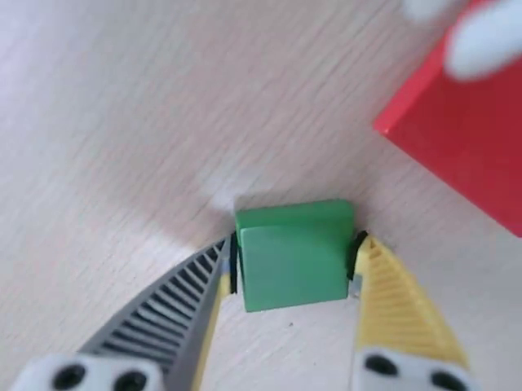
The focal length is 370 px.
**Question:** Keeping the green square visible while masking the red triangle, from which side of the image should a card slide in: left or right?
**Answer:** Right

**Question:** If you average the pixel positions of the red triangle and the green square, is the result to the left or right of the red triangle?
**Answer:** Left

